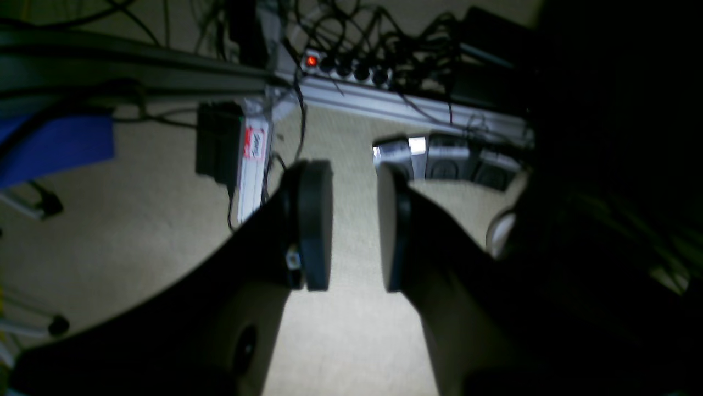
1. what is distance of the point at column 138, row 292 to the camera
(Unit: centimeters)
~102 cm
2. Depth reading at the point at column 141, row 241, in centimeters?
~96 cm
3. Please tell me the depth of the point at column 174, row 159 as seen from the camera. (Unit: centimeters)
~86 cm
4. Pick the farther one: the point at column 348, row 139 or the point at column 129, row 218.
the point at column 129, row 218
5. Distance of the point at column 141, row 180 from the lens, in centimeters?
~89 cm
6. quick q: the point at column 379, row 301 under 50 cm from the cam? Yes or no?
no
